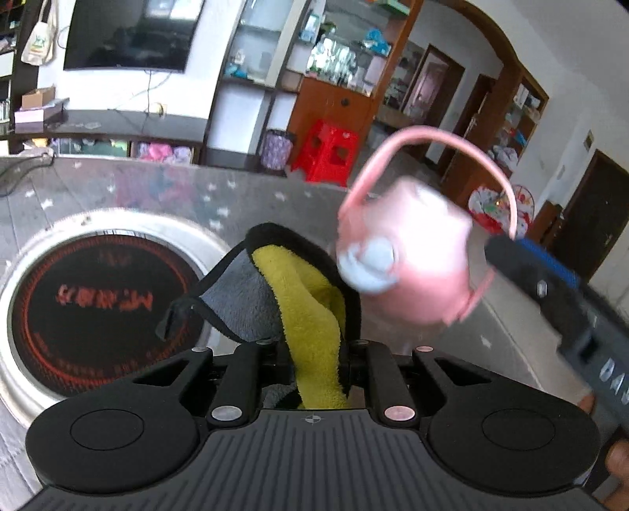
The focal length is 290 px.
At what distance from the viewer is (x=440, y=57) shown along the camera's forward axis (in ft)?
12.024

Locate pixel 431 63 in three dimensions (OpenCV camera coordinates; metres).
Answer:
(1.950, -3.212, 3.792)

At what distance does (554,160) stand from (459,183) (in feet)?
4.693

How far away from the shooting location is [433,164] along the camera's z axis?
460.1cm

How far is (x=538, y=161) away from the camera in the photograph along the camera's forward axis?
9.405ft

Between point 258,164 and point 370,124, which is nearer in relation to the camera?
point 258,164

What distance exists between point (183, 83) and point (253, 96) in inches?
21.87

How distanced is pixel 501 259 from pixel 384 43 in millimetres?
2677

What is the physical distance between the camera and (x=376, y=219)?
0.499ft

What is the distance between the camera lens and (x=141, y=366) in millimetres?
213

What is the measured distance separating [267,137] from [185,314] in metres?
1.992

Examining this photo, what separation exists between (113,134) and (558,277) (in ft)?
6.714

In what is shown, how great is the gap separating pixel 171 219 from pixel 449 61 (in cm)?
520.5

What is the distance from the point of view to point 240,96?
189.0 cm

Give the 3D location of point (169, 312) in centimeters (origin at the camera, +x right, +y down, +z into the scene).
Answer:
(-14.1, 5.4, 26.0)

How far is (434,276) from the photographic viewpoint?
14.5 cm

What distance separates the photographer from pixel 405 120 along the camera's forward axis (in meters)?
4.013

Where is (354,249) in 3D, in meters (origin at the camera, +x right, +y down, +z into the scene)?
(0.020, -0.004, 0.144)

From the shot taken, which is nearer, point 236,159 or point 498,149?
point 236,159

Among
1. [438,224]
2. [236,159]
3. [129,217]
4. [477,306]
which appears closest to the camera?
[438,224]

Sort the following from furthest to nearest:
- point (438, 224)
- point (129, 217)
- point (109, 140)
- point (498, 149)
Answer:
1. point (498, 149)
2. point (109, 140)
3. point (129, 217)
4. point (438, 224)

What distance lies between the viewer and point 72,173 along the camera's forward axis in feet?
1.227
